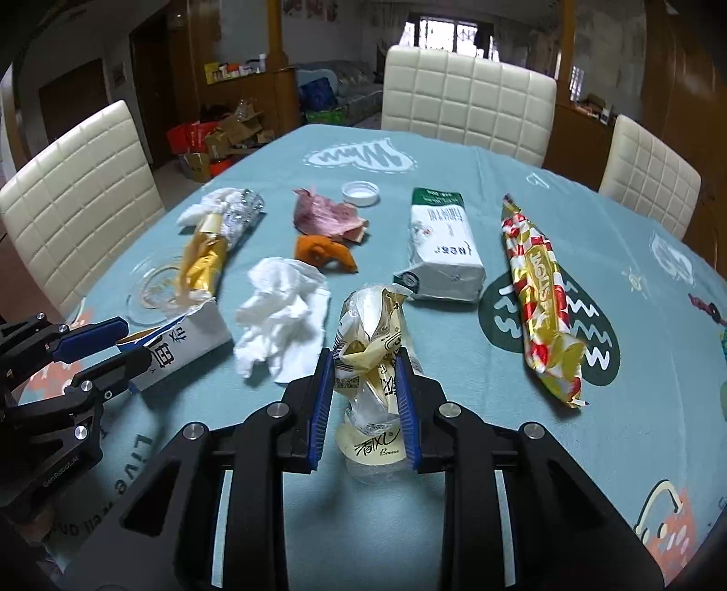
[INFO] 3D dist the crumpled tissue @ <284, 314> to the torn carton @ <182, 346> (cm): 6.9
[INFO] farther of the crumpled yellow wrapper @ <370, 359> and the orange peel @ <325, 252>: orange peel
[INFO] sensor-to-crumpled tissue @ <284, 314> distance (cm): 16.0
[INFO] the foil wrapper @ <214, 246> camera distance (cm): 20.9
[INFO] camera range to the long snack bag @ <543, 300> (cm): 17.5
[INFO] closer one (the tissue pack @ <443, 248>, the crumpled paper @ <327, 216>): tissue pack
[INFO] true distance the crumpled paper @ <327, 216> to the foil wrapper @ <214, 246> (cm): 10.8
